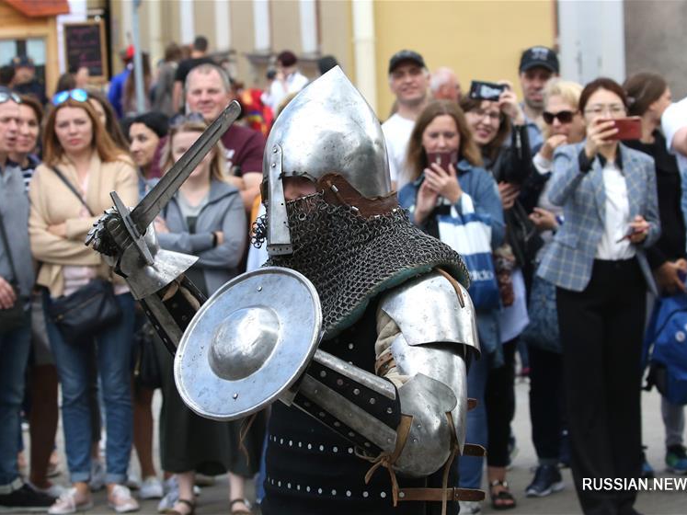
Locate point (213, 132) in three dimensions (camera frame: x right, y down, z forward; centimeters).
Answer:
(-33, -31, 330)

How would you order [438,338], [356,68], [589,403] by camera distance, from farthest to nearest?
1. [356,68]
2. [589,403]
3. [438,338]

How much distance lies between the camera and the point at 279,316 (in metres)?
2.93

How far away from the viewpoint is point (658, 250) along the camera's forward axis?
6655mm

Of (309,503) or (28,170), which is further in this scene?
(28,170)

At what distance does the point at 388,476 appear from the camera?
10.5ft

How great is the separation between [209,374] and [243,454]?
327cm

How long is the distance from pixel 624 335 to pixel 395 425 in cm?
329

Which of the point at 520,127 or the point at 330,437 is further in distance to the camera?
the point at 520,127

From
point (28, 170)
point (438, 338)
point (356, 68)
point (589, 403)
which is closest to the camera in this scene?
point (438, 338)

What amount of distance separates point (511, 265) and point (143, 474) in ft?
7.18

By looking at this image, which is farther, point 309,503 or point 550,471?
point 550,471

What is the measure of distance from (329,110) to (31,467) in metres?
4.06

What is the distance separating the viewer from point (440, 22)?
53.9 ft

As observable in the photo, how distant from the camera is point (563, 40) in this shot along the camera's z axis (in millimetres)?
12829

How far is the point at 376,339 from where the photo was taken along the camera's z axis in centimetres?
322

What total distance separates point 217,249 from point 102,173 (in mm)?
754

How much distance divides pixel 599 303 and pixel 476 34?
1086 centimetres

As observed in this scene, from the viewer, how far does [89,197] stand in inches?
253

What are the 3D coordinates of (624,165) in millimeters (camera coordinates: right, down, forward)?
(1293, -426, 6028)

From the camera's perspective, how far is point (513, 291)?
247 inches

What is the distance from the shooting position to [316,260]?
3.33 meters

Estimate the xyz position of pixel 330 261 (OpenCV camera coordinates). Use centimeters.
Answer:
(-3, 1, 332)
